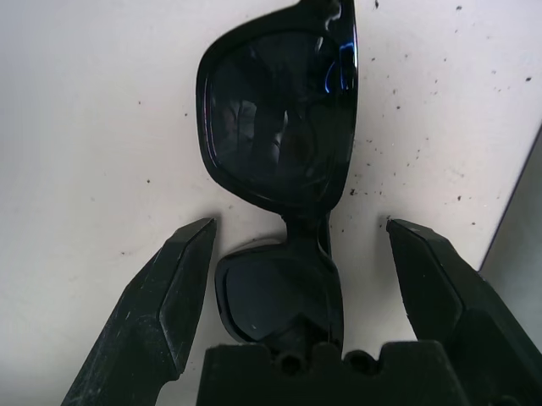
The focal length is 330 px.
Report the depth value at the spot at pixel x=123, y=52. Reply in plain English. -> Relative to the camera, the spot at pixel x=123, y=52 sits at a depth of 4.2 inches.
Report the depth value at the spot at pixel x=212, y=237. Reply in plain English. -> Relative to the camera, the spot at pixel x=212, y=237 sits at a depth of 4.9 inches.
Report the depth value at the spot at pixel x=427, y=25. Reply in plain English. -> Relative to the camera, the spot at pixel x=427, y=25 sits at a depth of 4.4 inches.
Report the depth value at the spot at pixel x=18, y=53. Reply in plain English. -> Relative to the camera, the spot at pixel x=18, y=53 sits at a depth of 4.2 inches.
Report the depth value at the spot at pixel x=217, y=38. Reply in plain English. -> Relative to the camera, the spot at pixel x=217, y=38 sits at a depth of 4.3 inches.
